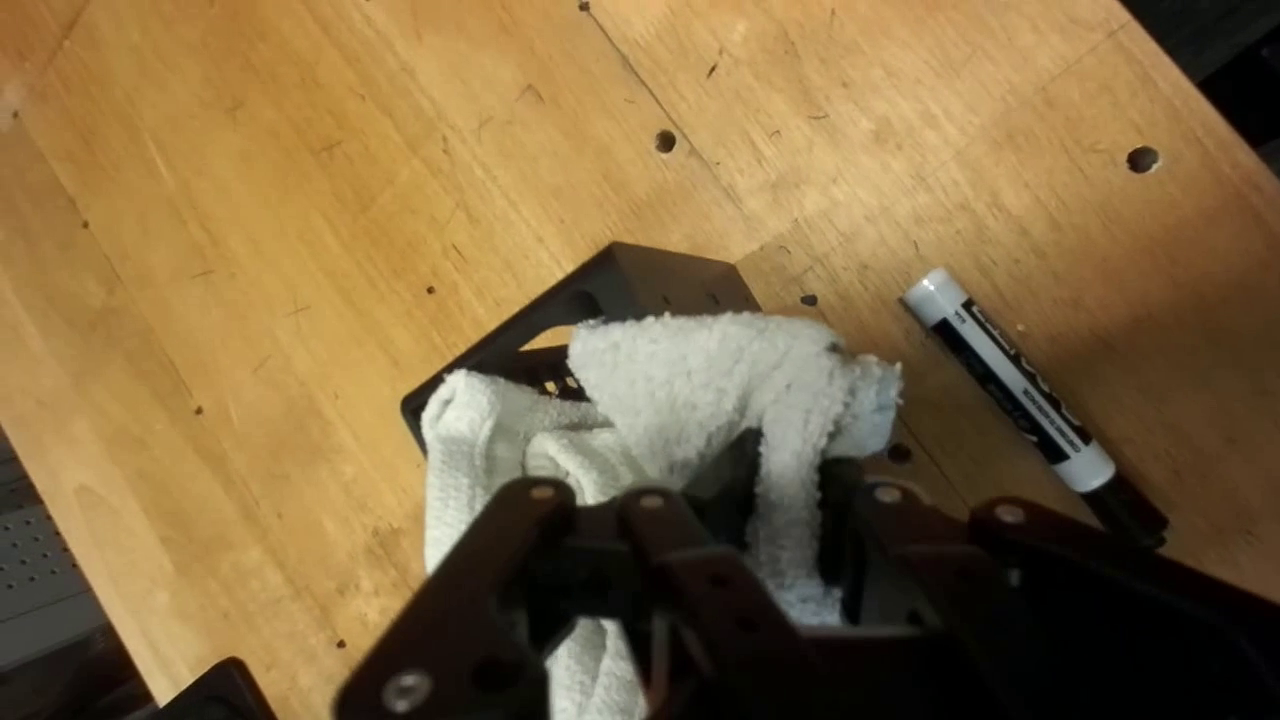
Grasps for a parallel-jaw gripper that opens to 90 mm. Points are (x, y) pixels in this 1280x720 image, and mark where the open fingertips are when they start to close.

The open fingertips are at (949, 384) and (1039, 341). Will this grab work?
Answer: Yes

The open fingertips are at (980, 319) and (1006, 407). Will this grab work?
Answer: No

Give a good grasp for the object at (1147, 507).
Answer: [[982, 435], [1077, 369]]

